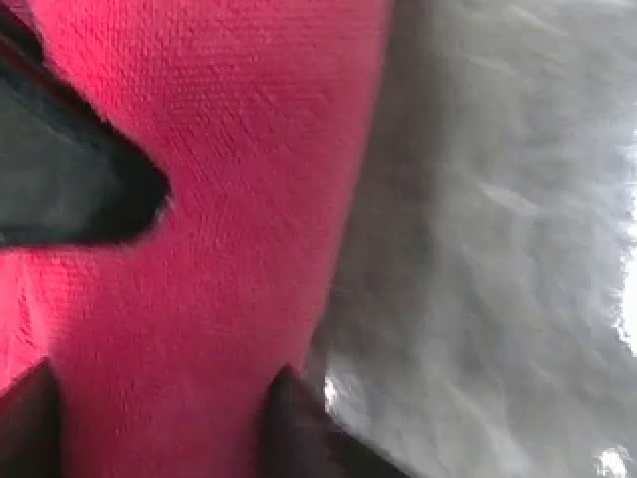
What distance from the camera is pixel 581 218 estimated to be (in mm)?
150

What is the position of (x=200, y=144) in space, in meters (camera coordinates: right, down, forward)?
(-0.018, -0.014, 0.117)

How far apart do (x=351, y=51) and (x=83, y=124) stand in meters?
0.04

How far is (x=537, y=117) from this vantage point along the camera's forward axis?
0.481 feet

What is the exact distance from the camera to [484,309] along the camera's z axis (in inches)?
6.17

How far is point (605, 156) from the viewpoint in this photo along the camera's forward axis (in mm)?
146

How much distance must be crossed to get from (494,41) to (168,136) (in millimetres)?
63

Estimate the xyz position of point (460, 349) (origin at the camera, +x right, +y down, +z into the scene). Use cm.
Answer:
(2.7, 2.2, 15.9)

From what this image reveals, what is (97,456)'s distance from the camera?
123 millimetres

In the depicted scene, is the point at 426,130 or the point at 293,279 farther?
the point at 426,130

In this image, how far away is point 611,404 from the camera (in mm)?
157

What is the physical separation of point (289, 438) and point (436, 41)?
0.08 metres

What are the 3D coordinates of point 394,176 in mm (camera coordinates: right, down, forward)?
(14, -12, 153)

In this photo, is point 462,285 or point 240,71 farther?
point 462,285

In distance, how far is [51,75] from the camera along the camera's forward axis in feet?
0.36

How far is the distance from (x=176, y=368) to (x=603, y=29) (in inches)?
3.57

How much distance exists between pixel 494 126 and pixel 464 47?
1.5cm

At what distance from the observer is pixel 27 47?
11.5 cm

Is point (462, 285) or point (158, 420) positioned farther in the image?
point (462, 285)

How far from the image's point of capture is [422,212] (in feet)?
0.51
